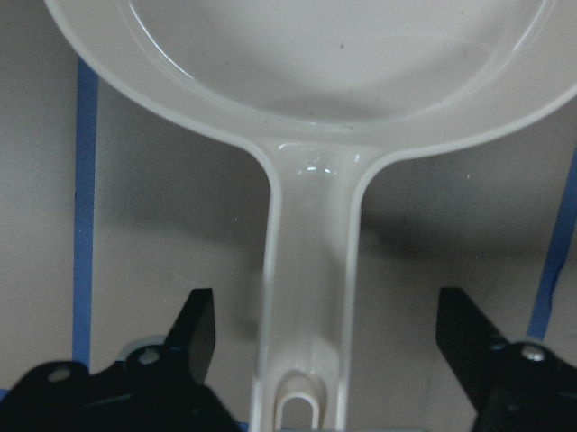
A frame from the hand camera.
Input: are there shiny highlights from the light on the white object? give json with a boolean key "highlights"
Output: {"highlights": true}
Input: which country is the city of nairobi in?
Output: nairobi is in kenya.
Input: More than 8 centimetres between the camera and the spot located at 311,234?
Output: Yes.
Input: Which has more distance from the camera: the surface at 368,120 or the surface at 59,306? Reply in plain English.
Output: That's the surface at 59,306.
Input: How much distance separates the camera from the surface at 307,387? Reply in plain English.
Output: Estimated at 15.5 centimetres.
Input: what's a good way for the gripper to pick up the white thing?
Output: close gently across the narrow handle
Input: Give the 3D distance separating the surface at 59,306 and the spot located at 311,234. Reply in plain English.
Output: Around 15.0 centimetres.
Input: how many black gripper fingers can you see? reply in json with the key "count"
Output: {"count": 2}
